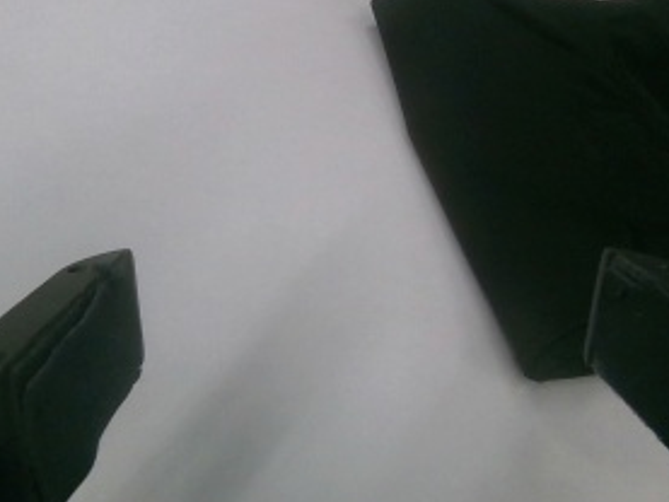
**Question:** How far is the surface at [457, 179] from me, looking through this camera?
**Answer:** I'd estimate 20.6 centimetres.

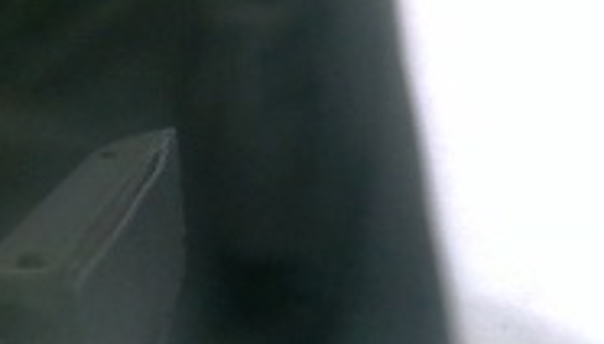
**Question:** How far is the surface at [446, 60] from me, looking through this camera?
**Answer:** I'd estimate 17.5 centimetres.

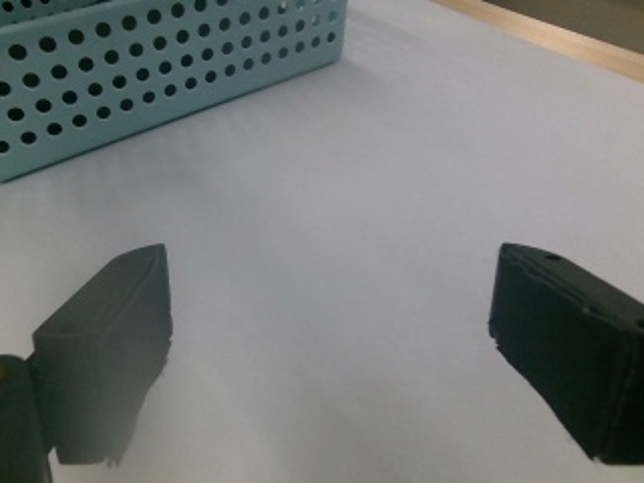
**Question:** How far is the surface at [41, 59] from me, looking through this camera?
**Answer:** I'd estimate 21.8 centimetres.

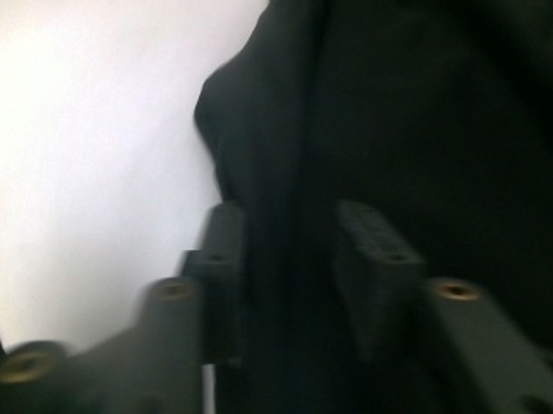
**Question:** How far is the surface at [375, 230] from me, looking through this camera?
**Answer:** I'd estimate 9.0 centimetres.

